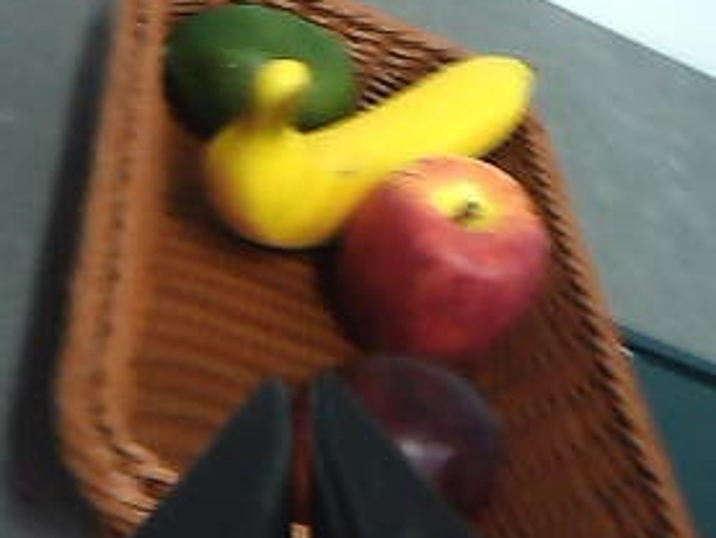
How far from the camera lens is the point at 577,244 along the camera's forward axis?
1.503 ft

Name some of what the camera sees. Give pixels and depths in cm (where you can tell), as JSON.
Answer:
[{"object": "yellow banana", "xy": [350, 159], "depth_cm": 43.0}, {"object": "brown wicker basket", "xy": [135, 309]}, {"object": "plum", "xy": [432, 422], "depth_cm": 33.0}, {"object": "green fruit", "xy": [249, 58]}, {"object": "red apple", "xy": [438, 257], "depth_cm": 38.9}]

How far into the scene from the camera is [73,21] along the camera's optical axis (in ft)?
1.642

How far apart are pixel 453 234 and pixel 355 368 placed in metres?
0.073

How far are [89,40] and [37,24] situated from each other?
0.076ft

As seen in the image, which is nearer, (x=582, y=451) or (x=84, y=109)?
(x=582, y=451)

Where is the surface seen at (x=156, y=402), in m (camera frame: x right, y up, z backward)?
(-0.061, -0.040, -0.362)

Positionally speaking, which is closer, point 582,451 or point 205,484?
point 205,484

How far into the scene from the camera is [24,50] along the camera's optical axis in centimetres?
46.7

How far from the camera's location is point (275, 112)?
14.13 inches

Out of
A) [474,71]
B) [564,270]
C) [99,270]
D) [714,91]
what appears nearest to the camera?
[99,270]

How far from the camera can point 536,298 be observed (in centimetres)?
44.7

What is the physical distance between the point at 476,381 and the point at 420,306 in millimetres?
59

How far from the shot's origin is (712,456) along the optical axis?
519 mm

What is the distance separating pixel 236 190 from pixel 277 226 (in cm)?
2.5

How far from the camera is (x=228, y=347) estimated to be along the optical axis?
39.5 centimetres

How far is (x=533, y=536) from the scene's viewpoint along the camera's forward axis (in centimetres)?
39.2

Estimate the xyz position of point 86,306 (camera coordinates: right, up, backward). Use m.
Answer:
(-0.070, -0.010, -0.302)
